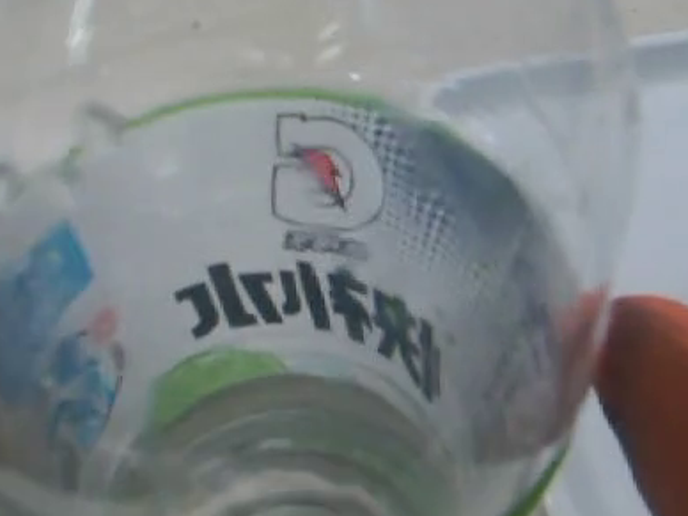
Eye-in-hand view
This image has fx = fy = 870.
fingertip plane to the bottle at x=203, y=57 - 247 mm
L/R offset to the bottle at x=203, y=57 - 24 mm left
